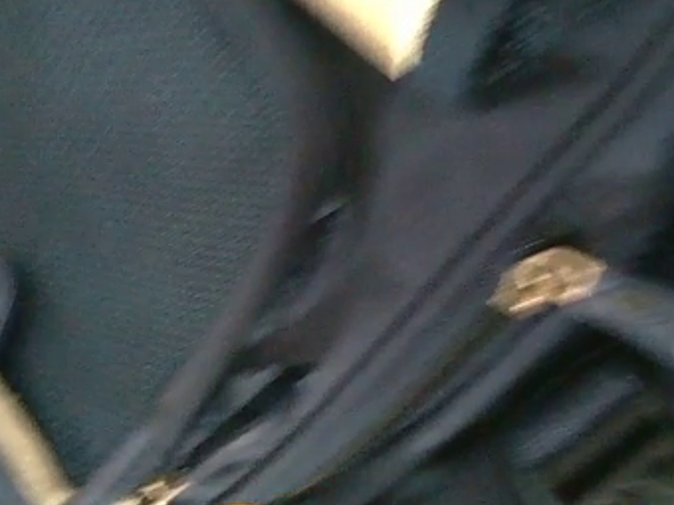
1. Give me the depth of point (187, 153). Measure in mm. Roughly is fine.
Roughly 147 mm from the viewpoint.
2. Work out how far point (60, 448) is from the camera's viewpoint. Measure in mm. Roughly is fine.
Close to 166 mm.
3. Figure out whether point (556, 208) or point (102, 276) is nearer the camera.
I'd say point (556, 208).
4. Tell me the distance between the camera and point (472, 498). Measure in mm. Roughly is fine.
The depth is 154 mm.
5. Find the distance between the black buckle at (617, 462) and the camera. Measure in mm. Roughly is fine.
Its depth is about 138 mm.
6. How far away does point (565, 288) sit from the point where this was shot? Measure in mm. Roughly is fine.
Looks like 134 mm.
